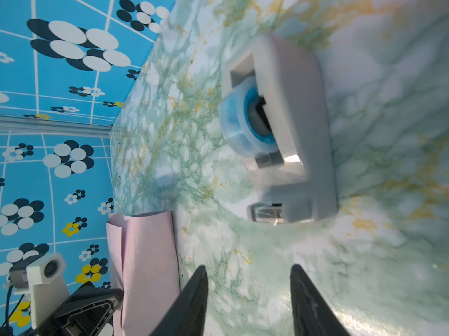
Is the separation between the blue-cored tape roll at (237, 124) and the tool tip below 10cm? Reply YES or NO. YES
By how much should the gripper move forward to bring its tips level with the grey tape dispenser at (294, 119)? It's 4.7cm.
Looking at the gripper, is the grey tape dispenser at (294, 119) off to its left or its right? Right.
